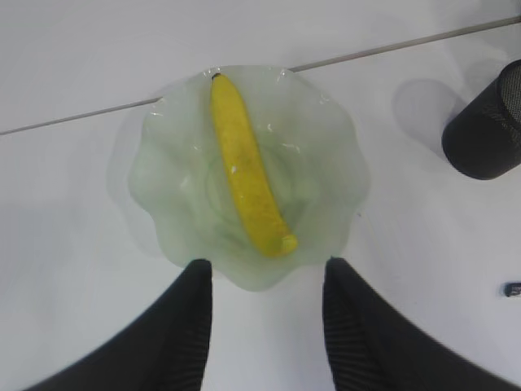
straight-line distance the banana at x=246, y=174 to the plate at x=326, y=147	9.0 cm.
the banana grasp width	3.7 cm.
